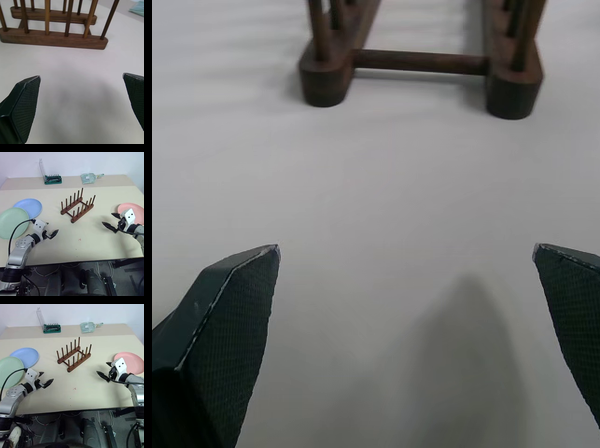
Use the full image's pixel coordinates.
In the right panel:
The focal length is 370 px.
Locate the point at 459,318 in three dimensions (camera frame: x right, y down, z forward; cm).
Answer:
(2.6, 2.9, 11.4)

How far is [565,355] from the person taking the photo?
0.281 feet

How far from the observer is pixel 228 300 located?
70mm

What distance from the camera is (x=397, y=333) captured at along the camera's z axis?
0.112m

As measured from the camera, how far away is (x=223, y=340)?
0.066 metres

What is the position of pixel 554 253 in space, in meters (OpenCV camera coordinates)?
(0.044, 0.007, 0.090)

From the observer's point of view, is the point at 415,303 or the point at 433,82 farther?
the point at 433,82

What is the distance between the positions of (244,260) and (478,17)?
0.245 m

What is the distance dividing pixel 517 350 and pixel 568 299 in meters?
0.030

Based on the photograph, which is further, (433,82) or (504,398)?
(433,82)

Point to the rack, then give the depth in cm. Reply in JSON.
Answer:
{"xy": [420, 66], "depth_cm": 19.8}

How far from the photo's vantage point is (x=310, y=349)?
0.106m

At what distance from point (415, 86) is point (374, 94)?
23mm

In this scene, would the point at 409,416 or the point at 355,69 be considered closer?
the point at 409,416

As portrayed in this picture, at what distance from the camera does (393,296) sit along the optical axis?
0.119 metres

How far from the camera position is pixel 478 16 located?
0.824 ft

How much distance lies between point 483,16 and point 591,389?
24.3 cm

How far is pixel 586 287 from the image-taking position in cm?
7.7
